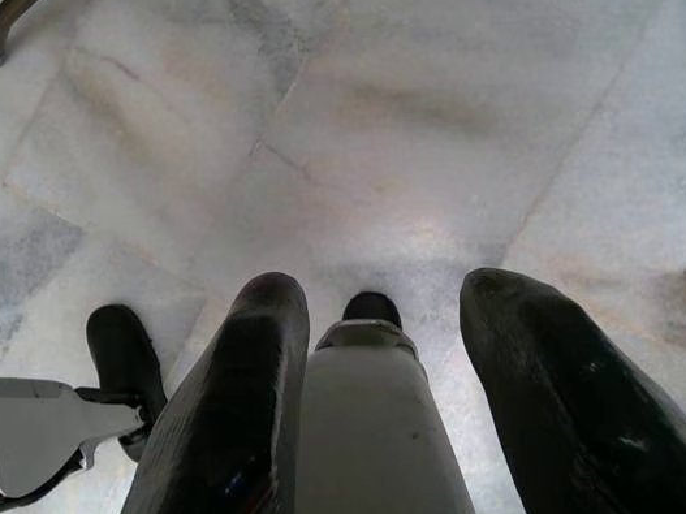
The floor at <435, 115> has a depth from the camera of 0.637 m.
The distance between the camera and pixel <367, 98> comes out to 0.642 m.
The distance from the camera to pixel <366, 109> is 0.641 m.
Between pixel <510, 310> and pixel <482, 16>, the one that comes first in depth is pixel <510, 310>.
Pixel <609, 302> is at a depth of 0.623 m.
Looking through the camera, pixel <117, 463> is about 0.647 m away.
Relative to the camera, pixel <247, 102> sits at a depth of 0.651 m.
